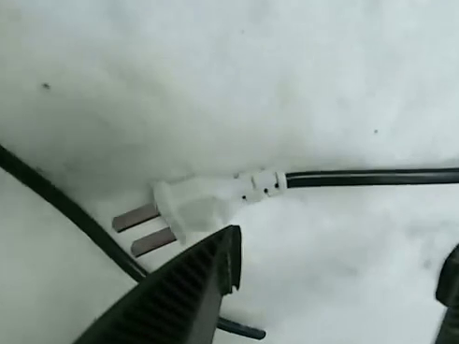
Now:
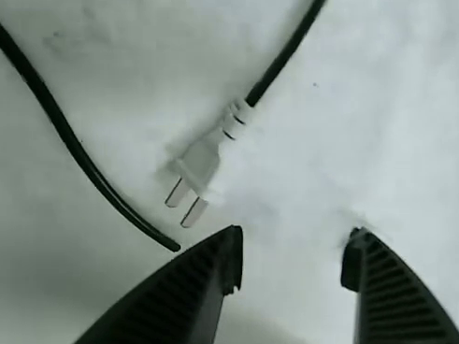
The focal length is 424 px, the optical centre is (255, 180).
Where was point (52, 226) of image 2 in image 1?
hidden
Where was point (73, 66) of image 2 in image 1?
[103, 174]
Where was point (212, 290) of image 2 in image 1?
on the gripper
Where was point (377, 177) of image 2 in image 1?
out of view
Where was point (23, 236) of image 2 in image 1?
out of view
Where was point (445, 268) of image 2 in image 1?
out of view
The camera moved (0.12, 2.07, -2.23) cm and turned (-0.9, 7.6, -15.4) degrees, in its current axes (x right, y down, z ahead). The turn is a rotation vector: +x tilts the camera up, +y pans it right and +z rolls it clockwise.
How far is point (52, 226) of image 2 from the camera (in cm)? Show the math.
Same point in image 1: hidden, so can't triangulate
Depth ≈ 18.9 cm
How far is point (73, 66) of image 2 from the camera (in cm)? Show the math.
Same point in image 1: (103, 174)
Lens distortion: small
With the camera's turn undone = (103, 174) rotated by (0.9, -7.6, 15.4) degrees = (45, 116)
Shift in y = 116 - 66 = 50 px
Pixels from centre = 116 - 180 = -64 px
Depth = (focal length × move down - pixels from centre × move ahead) / shift = (424 × 2.07 - (-64) × (-2.23)) / 50 = (877.68 - 142.72) / 50 = 734.96 / 50 = 14.7 cm
